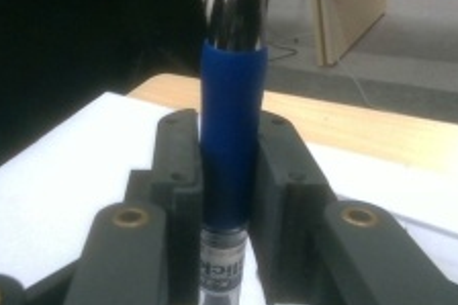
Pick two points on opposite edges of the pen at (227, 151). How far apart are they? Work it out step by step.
Actual span: about 1.1 cm
Endpoints: (200, 151), (255, 153)
Apparent span = sqrt((255 - 200)^2 + (153 - 151)^2) = 55 px
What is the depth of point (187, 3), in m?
1.404
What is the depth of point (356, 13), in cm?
190.3
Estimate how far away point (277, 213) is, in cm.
7.5
